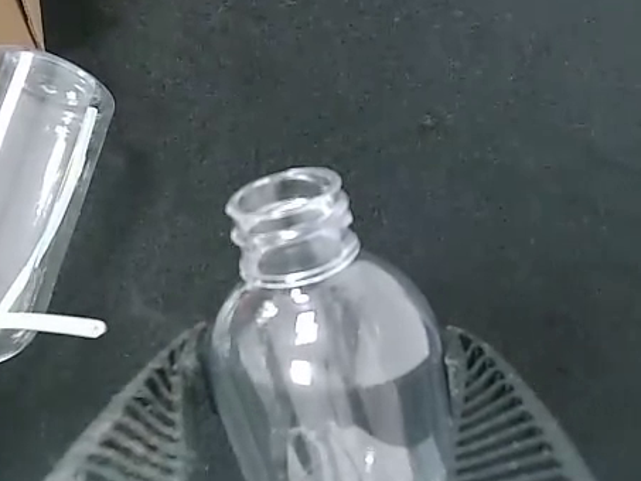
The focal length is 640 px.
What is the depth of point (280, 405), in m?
0.119
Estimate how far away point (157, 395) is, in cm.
11.4
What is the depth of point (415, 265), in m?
0.248
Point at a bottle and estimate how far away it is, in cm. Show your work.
Pixel: (328, 374)
Edge pixels: (218, 408), (444, 378)
Span in the image = sqrt((444 - 218)^2 + (408 - 378)^2) = 228 px
Real span: about 4.4 cm
Distance = focal length * real span / span in the image = 640 * 4.4 / 228 = 12.4 cm
